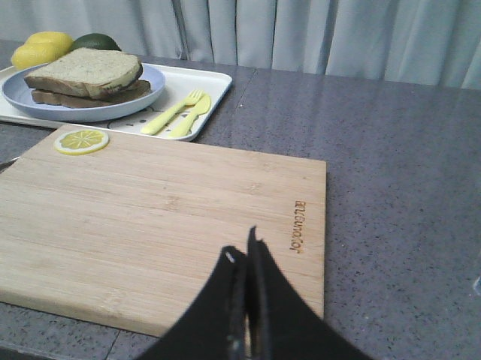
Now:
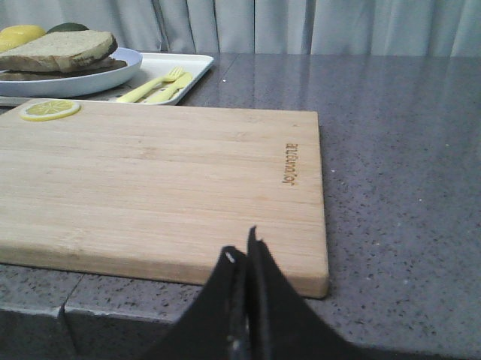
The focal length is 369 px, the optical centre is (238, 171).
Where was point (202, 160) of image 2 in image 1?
[220, 215]
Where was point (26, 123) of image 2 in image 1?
[62, 157]
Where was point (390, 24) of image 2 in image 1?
[405, 53]
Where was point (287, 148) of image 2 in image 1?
[296, 206]
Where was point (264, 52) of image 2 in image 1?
[280, 68]
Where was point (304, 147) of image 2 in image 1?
[311, 206]
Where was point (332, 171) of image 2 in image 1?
[334, 230]
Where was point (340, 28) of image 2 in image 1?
[356, 53]
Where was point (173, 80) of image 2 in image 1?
[194, 104]
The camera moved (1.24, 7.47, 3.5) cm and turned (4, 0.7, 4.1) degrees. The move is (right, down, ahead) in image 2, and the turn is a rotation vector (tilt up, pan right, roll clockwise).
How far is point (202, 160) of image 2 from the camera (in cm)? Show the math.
Match in image 1: (220, 215)
Lens distortion: small
Corrected for the turn = (220, 215) rotated by (-4, -0.7, -4.1) degrees = (219, 243)
Disparity in y = 243 - 160 = 83 px
Pixels from centre = 243 - 171 = 72 px
Depth = (focal length × move down - pixels from centre × move ahead) / disparity = (369 × 7.47 - 72 × 3.5) / 83 = (2756.43 - 252) / 83 = 2504.43 / 83 = 30.2 cm
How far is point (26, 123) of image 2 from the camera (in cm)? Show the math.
Match in image 1: (62, 157)
Lens distortion: small
Corrected for the turn = (62, 157) rotated by (-4, -0.7, -4.1) degrees = (57, 196)
Disparity in y = 196 - 123 = 73 px
Pixels from centre = 196 - 171 = 25 px
Depth = (focal length × move down - pixels from centre × move ahead) / disparity = (369 × 7.47 - 25 × 3.5) / 73 = (2756.43 - 87.5) / 73 = 2668.93 / 73 = 36.6 cm
